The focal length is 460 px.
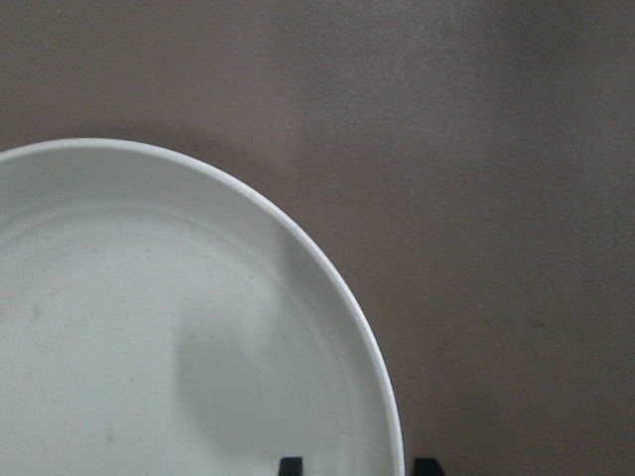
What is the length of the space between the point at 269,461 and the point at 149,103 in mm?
139

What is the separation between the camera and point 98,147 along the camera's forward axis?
0.145m

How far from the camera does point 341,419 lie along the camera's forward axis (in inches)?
5.96

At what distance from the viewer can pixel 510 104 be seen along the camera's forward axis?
0.532ft

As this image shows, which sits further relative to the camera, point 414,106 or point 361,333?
point 414,106

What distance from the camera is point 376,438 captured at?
0.144 metres

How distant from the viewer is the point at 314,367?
0.510 feet

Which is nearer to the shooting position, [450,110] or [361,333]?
[361,333]

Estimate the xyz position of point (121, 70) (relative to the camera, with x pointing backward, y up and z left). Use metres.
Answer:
(-0.177, 0.064, 0.076)

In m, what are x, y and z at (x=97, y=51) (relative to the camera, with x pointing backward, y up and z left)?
(-0.178, 0.072, 0.086)

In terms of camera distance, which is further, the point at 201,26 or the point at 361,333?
the point at 201,26

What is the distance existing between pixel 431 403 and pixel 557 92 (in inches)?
4.63

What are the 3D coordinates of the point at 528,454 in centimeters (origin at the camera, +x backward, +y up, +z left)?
(-15.6, -7.5, -7.2)

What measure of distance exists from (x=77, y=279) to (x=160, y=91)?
0.250 ft

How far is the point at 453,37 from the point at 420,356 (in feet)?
0.377

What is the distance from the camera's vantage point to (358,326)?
0.144 metres

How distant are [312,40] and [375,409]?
131 millimetres

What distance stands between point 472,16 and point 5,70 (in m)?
0.181

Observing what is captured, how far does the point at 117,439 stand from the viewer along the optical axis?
0.540 feet

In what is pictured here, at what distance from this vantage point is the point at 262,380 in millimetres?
161

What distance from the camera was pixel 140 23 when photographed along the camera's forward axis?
0.580 ft
